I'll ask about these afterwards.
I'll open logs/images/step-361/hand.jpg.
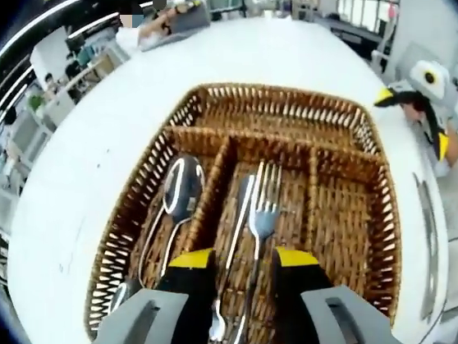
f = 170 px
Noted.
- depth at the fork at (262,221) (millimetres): 156
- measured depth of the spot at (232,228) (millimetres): 158
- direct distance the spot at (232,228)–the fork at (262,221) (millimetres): 29
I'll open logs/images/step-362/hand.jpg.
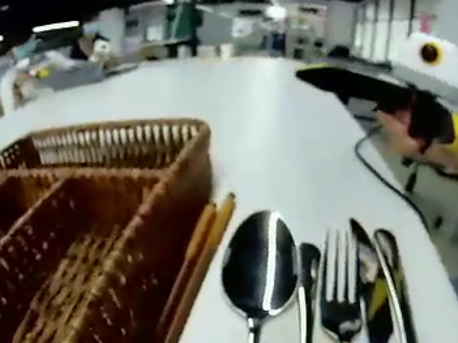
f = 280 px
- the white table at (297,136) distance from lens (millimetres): 354
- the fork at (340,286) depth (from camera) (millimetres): 141
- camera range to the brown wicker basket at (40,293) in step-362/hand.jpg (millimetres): 131
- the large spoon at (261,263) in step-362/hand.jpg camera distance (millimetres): 143
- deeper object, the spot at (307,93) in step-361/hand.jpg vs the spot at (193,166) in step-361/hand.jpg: spot at (307,93) in step-361/hand.jpg
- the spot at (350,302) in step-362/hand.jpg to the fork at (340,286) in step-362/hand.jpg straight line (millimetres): 13
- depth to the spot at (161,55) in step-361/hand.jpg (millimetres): 584
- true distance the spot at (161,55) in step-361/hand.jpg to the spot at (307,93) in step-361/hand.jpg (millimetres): 683
